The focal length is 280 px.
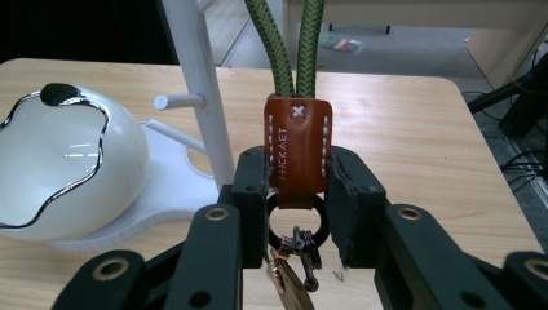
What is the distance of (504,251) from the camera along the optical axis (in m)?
0.239

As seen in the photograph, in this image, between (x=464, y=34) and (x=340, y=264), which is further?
(x=464, y=34)

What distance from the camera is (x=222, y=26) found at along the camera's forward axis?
2177 mm

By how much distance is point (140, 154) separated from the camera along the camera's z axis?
0.241 meters

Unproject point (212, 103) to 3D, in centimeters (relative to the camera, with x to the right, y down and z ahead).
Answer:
(-3.9, -3.3, 18.1)

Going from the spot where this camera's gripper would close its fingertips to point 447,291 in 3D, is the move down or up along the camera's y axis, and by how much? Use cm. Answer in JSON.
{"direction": "down", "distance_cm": 1.7}

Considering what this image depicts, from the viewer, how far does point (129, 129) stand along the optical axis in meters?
0.234

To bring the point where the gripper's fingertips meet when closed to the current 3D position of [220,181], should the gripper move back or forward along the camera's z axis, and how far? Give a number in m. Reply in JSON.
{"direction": "forward", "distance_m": 0.126}

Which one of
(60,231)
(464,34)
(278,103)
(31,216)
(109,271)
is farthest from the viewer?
(464,34)

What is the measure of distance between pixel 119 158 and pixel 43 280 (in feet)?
0.436

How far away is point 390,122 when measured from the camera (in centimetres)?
36.2

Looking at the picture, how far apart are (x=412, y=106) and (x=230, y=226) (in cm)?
38.5

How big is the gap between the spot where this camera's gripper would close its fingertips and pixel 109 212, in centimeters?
18.4

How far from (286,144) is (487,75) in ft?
6.334

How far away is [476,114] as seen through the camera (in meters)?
1.341

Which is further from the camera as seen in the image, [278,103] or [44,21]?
[44,21]

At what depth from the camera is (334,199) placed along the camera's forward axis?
90mm

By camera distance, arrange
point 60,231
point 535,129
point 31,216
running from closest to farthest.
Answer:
point 60,231, point 31,216, point 535,129

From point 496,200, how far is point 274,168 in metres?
0.286

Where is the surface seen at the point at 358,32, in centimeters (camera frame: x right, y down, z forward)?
(61.8, -88.3, 202.8)

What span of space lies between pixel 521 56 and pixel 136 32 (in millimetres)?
1798

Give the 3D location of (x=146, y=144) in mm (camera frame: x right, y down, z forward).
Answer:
(-116, -10, 258)

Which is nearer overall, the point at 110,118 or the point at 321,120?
the point at 321,120

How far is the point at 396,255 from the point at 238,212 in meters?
0.039

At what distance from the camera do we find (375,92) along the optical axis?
0.409 metres

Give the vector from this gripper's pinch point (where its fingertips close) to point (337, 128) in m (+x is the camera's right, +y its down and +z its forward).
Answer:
(0.073, -0.040, 0.245)

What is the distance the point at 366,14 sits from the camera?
1289 mm
